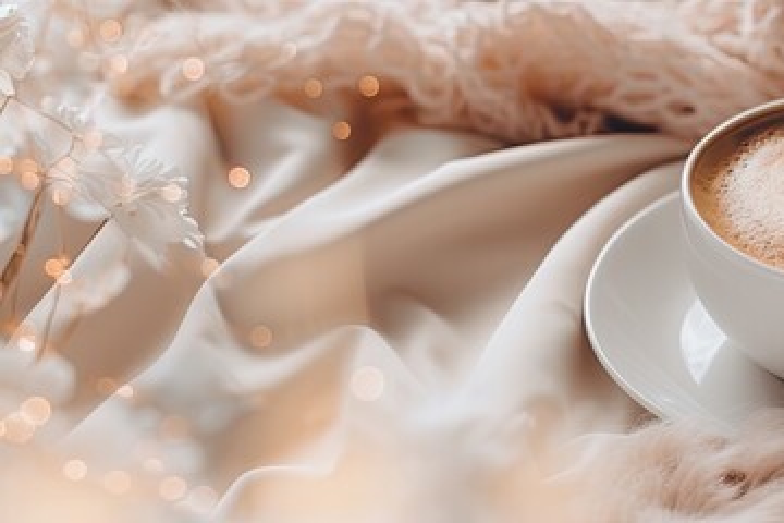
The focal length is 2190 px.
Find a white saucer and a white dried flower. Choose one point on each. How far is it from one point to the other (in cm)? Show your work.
White saucer: pixel (735, 386), depth: about 61.7 cm
White dried flower: pixel (140, 199), depth: about 57.1 cm
Offset in the image plane: about 16.6 cm
Depth offset = 61.7 - 57.1 = 4.6 cm
Distance = sqrt(offset in the image plane^2 + depth offset^2) = sqrt(16.6^2 + 4.6^2) = 17.2 cm
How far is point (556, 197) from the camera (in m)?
0.701
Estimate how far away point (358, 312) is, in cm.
64.5
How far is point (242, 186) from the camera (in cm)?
70.0
